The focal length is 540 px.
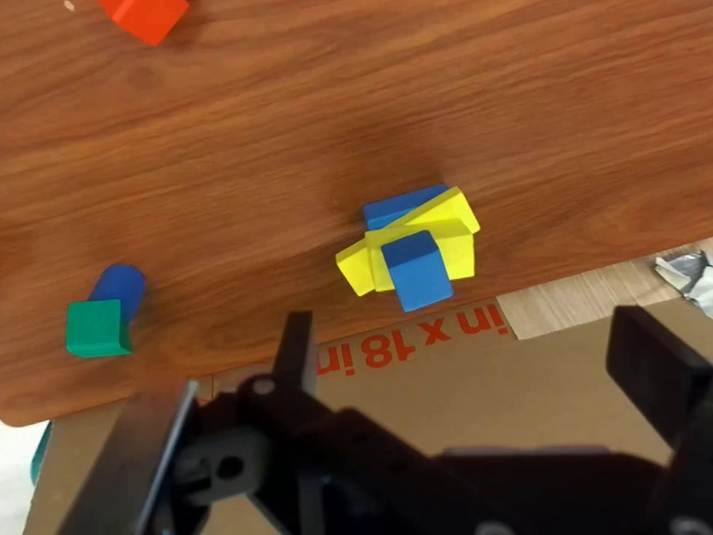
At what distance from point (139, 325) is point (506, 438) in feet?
0.91

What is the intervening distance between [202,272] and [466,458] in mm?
330

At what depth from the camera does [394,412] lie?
391 millimetres

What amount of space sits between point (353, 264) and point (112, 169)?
166 millimetres

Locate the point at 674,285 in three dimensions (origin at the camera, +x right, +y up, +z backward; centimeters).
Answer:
(24.2, -1.4, -40.8)

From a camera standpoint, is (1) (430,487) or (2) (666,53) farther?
(2) (666,53)

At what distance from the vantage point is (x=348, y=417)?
0.317 ft

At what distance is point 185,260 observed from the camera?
0.39 meters

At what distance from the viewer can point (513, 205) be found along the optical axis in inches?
15.44

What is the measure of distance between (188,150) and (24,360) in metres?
0.21

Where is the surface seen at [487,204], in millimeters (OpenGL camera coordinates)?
(95, 45, -390)

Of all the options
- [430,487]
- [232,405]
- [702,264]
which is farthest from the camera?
[702,264]

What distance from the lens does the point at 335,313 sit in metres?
0.42

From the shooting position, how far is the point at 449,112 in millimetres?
356

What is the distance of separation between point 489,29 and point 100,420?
40.8 centimetres

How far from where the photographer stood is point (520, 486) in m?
0.09

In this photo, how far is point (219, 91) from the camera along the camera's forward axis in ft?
1.11

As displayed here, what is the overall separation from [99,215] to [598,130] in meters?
0.34

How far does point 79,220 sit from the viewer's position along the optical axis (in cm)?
36.8

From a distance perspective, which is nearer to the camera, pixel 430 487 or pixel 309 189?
pixel 430 487

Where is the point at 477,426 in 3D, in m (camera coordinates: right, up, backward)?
(0.082, -0.108, -0.368)

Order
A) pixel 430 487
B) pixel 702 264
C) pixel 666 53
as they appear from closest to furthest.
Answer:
pixel 430 487, pixel 666 53, pixel 702 264

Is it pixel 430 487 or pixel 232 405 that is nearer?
pixel 430 487
